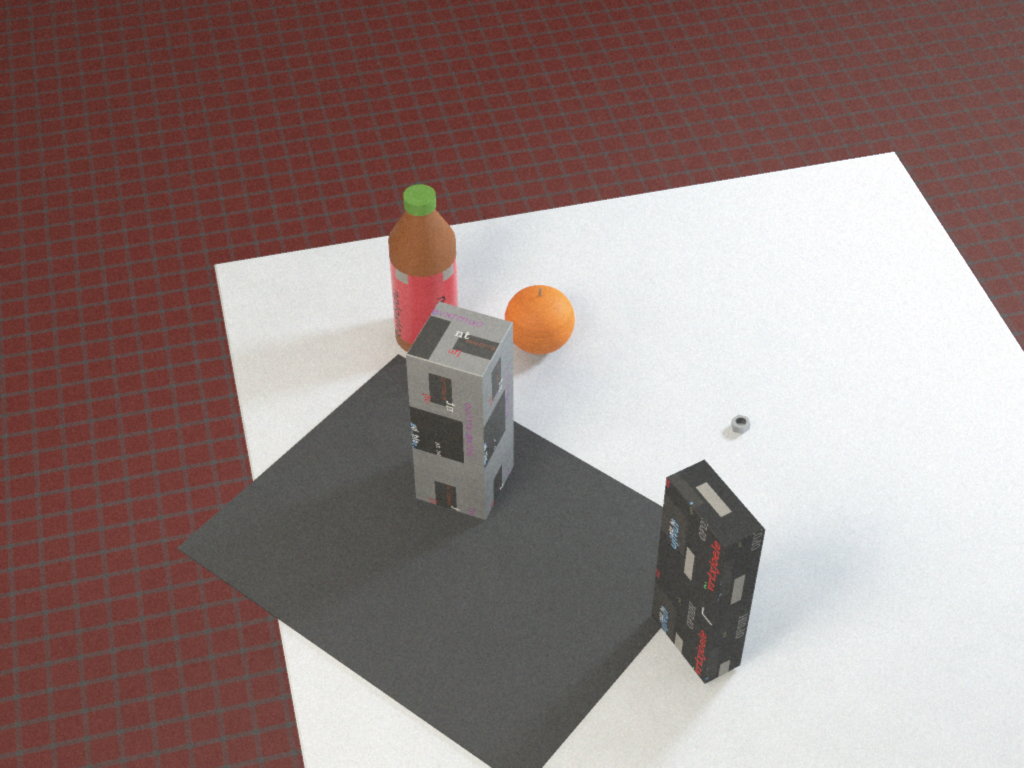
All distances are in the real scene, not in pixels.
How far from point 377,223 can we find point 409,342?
1.30 metres

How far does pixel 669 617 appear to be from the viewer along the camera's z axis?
53.34 inches

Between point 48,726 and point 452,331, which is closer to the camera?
point 452,331

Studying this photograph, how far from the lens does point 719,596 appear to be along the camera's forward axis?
125.1cm

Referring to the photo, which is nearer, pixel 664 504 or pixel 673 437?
pixel 664 504

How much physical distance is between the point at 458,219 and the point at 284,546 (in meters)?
1.50

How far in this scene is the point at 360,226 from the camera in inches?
112.45

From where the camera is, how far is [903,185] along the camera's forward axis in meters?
1.78

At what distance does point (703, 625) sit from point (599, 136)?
1853 mm

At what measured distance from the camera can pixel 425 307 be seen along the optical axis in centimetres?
155.4

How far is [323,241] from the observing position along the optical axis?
9.283 feet

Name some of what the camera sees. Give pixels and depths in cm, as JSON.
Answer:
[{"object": "bottle", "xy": [420, 264], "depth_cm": 151.3}]

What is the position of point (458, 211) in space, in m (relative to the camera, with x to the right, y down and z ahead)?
(-0.096, -0.309, 2.883)

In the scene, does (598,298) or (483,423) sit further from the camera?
(598,298)

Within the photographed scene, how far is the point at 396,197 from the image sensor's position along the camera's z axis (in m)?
2.91

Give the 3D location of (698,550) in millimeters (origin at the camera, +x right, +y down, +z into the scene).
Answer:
(145, 130, 1251)

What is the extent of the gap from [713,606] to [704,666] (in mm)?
85

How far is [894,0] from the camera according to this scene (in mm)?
3333
